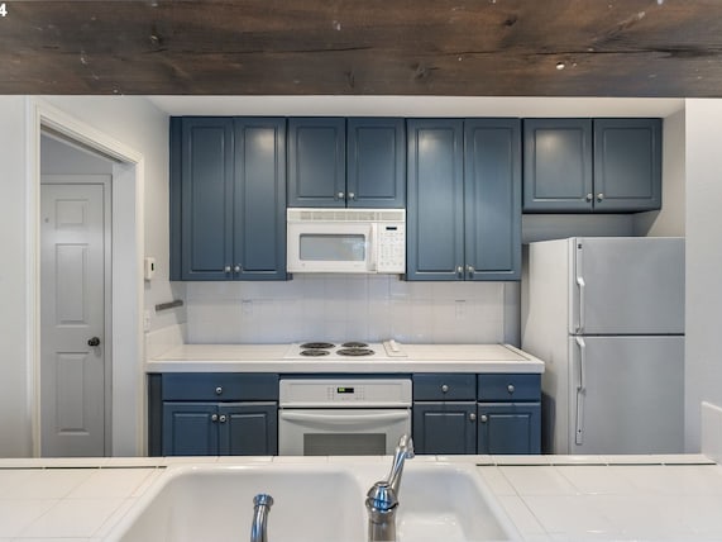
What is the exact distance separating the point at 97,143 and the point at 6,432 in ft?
4.07

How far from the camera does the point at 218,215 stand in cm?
262

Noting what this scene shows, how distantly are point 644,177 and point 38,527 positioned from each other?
3.29m

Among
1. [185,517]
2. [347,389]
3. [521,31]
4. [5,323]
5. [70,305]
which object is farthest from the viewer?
[70,305]

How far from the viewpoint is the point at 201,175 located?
2.61 metres

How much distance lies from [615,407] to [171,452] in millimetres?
2477

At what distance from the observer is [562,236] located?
290cm

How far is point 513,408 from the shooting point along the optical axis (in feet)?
7.71

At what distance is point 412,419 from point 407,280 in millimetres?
846

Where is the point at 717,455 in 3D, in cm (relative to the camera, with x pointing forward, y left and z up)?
(102, -88, -45)

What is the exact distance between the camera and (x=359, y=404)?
2297 mm

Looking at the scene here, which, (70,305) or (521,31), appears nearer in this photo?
(521,31)

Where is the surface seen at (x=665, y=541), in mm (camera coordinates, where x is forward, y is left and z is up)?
(722, -533, -473)

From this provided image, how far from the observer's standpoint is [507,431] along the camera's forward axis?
7.71ft

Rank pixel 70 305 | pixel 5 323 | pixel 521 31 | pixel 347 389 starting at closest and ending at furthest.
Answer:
pixel 521 31 < pixel 5 323 < pixel 347 389 < pixel 70 305

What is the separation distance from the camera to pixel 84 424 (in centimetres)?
273

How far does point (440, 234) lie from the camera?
2648mm

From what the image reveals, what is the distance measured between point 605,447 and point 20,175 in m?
2.92

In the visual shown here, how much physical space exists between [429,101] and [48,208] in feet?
8.50

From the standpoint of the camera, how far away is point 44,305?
2.72m

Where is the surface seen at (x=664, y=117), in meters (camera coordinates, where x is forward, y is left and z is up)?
(2.66, -1.95, 0.99)

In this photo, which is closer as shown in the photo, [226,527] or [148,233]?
[226,527]

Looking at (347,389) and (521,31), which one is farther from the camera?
(347,389)
